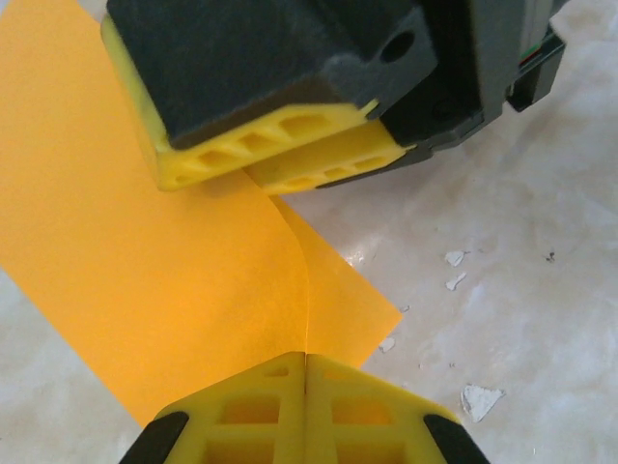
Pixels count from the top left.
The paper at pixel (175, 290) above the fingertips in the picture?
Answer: Yes.
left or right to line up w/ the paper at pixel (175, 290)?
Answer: Left, I think.
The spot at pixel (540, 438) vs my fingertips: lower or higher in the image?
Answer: The spot at pixel (540, 438) is lower in the image.
